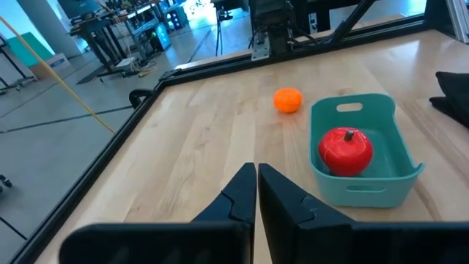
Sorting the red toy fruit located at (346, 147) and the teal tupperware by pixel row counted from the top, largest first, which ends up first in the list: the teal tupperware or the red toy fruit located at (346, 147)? The teal tupperware
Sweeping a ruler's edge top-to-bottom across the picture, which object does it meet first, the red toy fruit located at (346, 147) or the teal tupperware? The red toy fruit
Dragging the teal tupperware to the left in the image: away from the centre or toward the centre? Toward the centre
